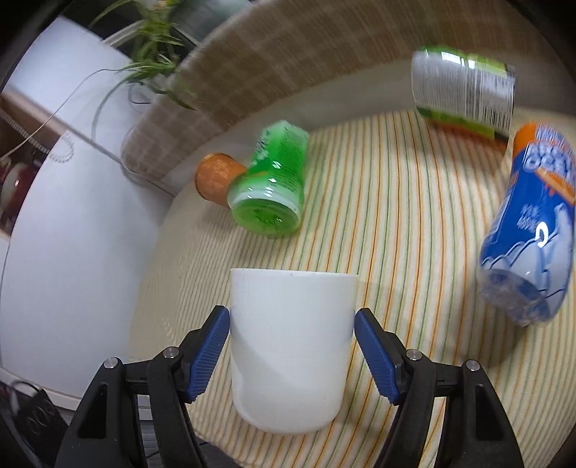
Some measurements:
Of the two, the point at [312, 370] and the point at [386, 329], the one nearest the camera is the point at [312, 370].
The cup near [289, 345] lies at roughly 8.9 cm from the camera.
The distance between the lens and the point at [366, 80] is 19.1 cm.
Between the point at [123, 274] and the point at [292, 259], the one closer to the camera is the point at [292, 259].
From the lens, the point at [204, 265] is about 29.4 cm away.
